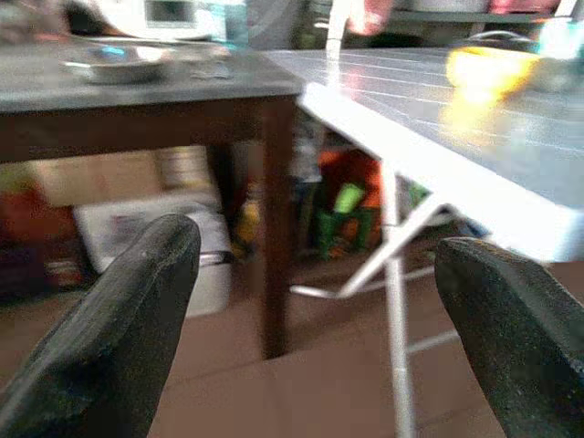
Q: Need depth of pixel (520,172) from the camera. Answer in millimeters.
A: I'd say 299 millimeters.
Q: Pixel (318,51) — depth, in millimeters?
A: About 856 millimeters from the camera.
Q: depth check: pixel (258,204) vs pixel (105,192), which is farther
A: The more distant is pixel (105,192).
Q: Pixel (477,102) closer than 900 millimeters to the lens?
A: Yes.
